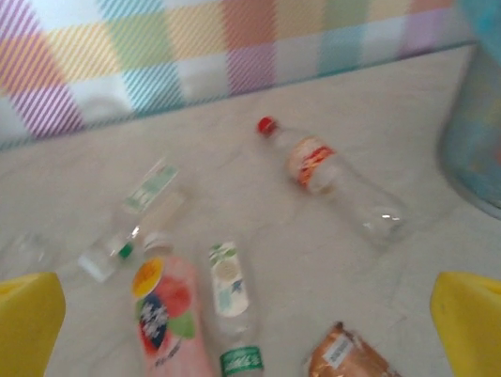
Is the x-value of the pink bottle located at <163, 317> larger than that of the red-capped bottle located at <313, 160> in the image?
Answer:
no
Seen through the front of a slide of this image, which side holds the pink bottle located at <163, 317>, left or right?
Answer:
left
